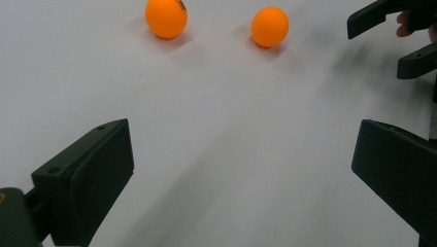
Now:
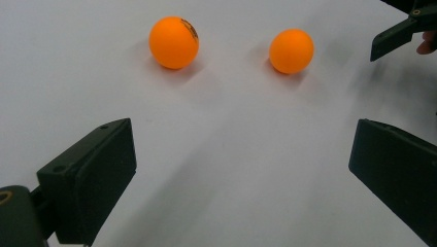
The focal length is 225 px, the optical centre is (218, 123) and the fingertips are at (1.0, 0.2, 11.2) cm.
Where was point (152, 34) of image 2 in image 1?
[147, 6]
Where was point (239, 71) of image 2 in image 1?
[224, 43]
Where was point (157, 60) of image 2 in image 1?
[151, 29]
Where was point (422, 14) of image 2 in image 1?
out of view
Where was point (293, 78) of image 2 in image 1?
[272, 52]
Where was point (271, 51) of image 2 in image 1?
[252, 27]
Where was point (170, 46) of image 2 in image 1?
[162, 15]
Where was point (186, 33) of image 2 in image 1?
[175, 5]
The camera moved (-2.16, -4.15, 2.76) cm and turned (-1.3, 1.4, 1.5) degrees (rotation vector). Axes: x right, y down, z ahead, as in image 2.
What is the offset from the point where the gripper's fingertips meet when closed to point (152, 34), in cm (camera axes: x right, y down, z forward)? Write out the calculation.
Match in image 1: (147, 6)
Lens distortion: small
Without the rotation = (147, 6) rotated by (1.3, -1.4, -1.5) degrees = (137, 0)
Shift in y = 0 − 34 = -34 px
Pixels from centre = 0 − 123 = -123 px
Depth = (focal length × move down − pixels from centre × move ahead) ÷ shift = (225 × (-4.15) − (-123) × 2.76) ÷ (-34) = (-933.75 − (-339.48)) ÷ (-34) = -594.27 ÷ (-34) = 17.5 cm
Right of the camera = (x − centre x) × depth ÷ focal length = (152 − 218) × 17.5 ÷ 225 = -5.1 cm
Down from the camera = (y − centre y) × depth ÷ focal length = (34 − 123) × 17.5 ÷ 225 = -6.9 cm
Offset = (right, down, depth) − fingertips = (-5.1, -6.9, 17.5) − (1.0, 0.2, 11.2) = (-6.1, -7.1, 6.3) cm
Between the fingers? no
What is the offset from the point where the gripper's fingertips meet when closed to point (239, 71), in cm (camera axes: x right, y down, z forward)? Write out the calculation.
Match in image 1: (224, 43)
Lens distortion: small
Without the rotation = (224, 43) rotated by (1.3, -1.4, -1.5) degrees = (216, 37)
Shift in y = 37 − 71 = -34 px
Pixels from centre = 37 − 123 = -86 px
Depth = (focal length × move down − pixels from centre × move ahead) ÷ shift = (225 × (-4.15) − (-86) × 2.76) ÷ (-34) = (-933.75 − (-237.36)) ÷ (-34) = -696.39 ÷ (-34) = 20.5 cm
Right of the camera = (x − centre x) × depth ÷ focal length = (239 − 218) × 20.5 ÷ 225 = 1.9 cm
Down from the camera = (y − centre y) × depth ÷ focal length = (71 − 123) × 20.5 ÷ 225 = -4.7 cm
Offset = (right, down, depth) − fingertips = (1.9, -4.7, 20.5) − (1.0, 0.2, 11.2) = (0.9, -4.9, 9.3) cm
Between the fingers? no
